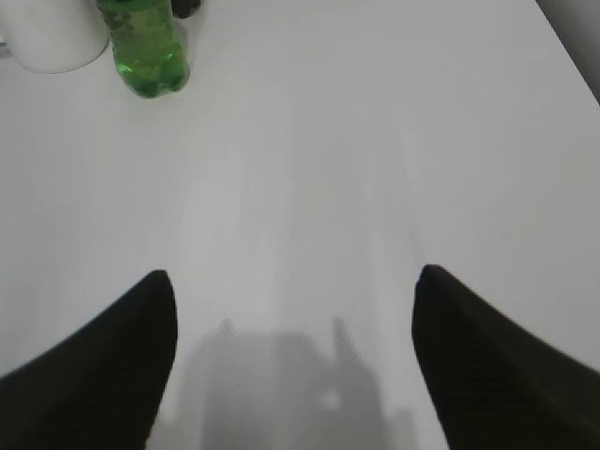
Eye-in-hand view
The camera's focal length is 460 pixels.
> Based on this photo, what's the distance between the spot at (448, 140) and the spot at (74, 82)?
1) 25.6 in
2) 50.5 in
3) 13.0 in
3)
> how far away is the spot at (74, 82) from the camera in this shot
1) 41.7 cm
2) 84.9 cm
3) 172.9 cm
1)
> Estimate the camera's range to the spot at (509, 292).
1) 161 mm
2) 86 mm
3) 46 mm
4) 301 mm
4)
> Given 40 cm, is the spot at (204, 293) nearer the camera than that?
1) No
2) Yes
2)
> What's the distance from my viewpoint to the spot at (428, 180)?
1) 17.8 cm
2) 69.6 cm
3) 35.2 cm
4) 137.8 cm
3)
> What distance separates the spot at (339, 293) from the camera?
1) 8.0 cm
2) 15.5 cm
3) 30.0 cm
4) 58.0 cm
3)
